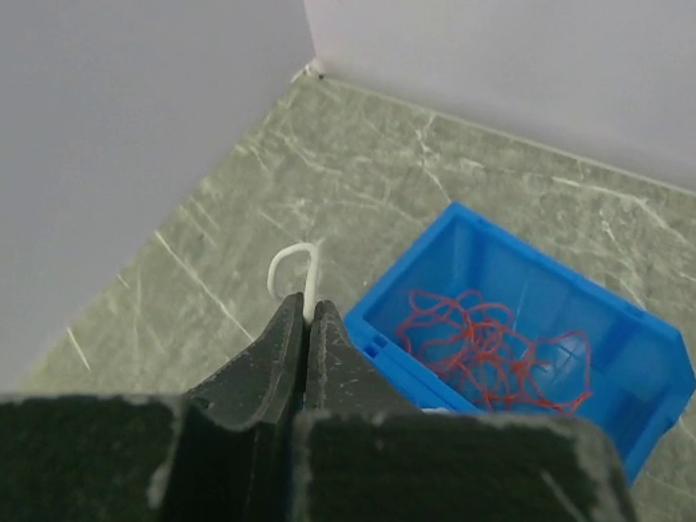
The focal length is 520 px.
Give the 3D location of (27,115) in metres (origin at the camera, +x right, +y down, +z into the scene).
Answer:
(-0.290, -0.132, 0.458)

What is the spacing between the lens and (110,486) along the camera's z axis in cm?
3.1

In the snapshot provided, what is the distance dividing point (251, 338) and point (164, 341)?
0.320 ft

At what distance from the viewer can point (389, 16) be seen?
65.8cm

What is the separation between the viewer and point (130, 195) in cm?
59.4

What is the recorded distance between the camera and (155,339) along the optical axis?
0.566m

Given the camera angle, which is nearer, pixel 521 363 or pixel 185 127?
pixel 521 363

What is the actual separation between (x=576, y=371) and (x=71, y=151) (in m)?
0.527

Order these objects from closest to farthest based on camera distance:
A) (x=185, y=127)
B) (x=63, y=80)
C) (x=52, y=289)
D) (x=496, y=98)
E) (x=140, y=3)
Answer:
(x=63, y=80) < (x=140, y=3) < (x=52, y=289) < (x=185, y=127) < (x=496, y=98)

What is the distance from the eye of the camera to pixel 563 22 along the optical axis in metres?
0.545

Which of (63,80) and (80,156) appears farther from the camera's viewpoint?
(80,156)

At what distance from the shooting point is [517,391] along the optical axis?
485 mm

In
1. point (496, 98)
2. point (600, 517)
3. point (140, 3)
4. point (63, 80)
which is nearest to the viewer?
point (600, 517)

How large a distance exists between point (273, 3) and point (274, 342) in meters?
0.665

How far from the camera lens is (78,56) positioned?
0.475 meters

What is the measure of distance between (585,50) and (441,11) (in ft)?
0.555

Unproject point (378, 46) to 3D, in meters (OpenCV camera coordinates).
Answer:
(0.042, -0.293, 0.705)

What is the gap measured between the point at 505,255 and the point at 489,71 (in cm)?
29.6

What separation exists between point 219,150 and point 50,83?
0.816 ft

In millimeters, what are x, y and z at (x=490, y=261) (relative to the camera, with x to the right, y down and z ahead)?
(130, 0, 481)

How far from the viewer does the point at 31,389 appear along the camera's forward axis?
55.3 centimetres

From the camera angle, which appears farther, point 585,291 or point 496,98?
point 496,98

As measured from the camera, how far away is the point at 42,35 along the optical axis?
44.1 cm
